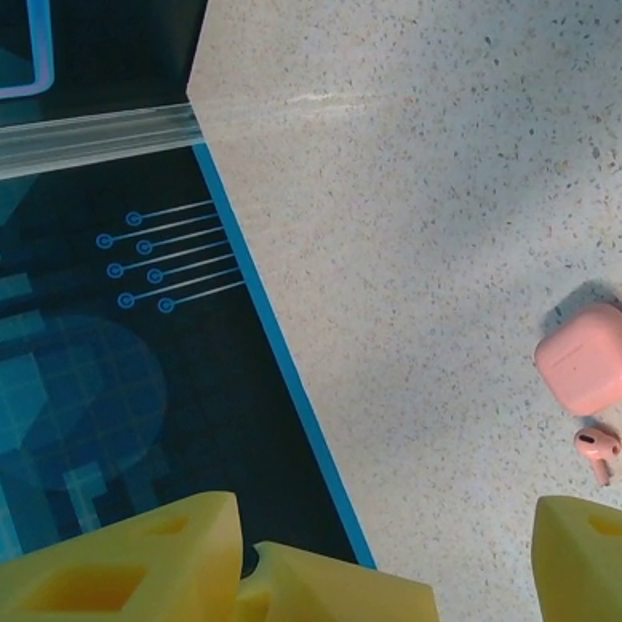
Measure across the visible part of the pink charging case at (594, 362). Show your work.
Real size ≈ 4.2 cm
Edge pixels: (568, 322), (619, 399)
Size in pixels = √((619 − 568)² + (399 − 322)²) = 92 px
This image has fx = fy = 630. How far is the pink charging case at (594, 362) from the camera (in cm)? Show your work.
Depth = focal length × real size / size in pixels = 630 × 4.2 / 92 = 28.8 cm
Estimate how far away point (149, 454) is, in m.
0.661
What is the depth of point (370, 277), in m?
0.481
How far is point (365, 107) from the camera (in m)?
0.421
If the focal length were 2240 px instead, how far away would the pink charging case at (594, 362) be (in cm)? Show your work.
Depth = focal length × real size / size in pixels = 2240 × 4.2 / 92 = 102.3 cm
